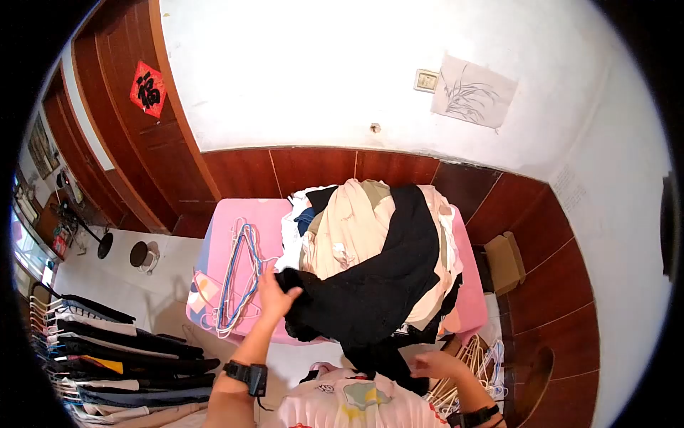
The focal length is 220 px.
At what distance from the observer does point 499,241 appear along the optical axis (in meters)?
1.432

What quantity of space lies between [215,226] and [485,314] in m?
1.215

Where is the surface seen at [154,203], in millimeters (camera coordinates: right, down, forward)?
(-1854, -231, 1535)

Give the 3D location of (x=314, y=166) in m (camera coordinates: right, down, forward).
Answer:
(-0.137, -0.287, 1.004)

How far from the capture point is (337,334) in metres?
0.555

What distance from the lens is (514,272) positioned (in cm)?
124.9

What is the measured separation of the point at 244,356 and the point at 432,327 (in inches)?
21.36

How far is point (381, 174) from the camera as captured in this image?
1037 mm

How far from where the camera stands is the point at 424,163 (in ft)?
3.175

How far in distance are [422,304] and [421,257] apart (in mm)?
133

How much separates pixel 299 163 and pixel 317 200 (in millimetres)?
325

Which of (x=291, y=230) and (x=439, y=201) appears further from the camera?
(x=439, y=201)

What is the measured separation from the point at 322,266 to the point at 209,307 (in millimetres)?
494

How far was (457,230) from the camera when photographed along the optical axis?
88.1 cm

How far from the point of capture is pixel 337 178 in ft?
3.446

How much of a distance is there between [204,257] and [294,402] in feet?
2.459

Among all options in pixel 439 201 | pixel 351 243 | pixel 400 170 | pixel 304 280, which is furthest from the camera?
pixel 400 170

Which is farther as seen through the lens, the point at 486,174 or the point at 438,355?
the point at 486,174

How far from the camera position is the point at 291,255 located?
724 millimetres

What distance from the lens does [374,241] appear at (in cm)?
61.4

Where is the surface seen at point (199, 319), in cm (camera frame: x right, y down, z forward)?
(-54.9, 35.0, 64.3)

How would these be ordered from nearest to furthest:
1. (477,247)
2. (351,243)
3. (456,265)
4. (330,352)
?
(351,243), (456,265), (330,352), (477,247)

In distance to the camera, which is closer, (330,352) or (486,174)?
(486,174)
